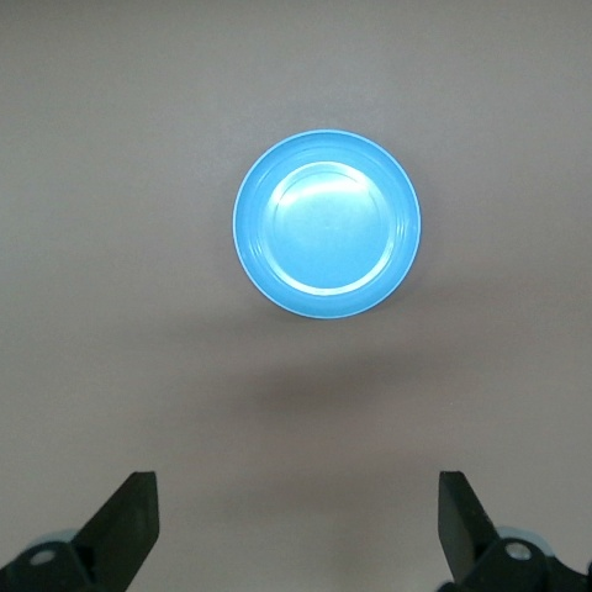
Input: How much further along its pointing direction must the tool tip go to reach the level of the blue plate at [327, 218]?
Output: approximately 36.7 cm
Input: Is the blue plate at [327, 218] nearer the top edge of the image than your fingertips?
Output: yes
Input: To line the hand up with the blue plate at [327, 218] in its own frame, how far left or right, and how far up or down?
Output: right by 0.8 cm and up by 12.0 cm
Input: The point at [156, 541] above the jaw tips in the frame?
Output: no
